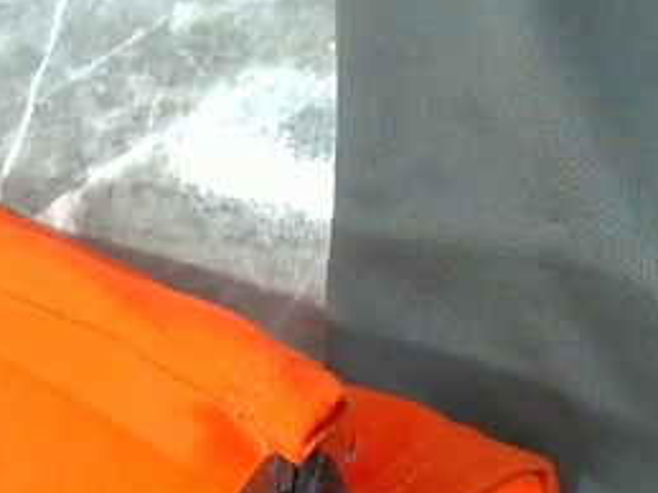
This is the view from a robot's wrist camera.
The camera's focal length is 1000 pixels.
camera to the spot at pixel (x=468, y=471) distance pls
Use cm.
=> 18cm
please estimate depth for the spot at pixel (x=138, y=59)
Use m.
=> 0.28m
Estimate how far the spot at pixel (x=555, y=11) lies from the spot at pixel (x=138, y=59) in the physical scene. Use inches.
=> 5in
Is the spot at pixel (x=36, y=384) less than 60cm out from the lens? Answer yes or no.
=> Yes
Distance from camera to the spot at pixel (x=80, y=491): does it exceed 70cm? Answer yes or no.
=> No
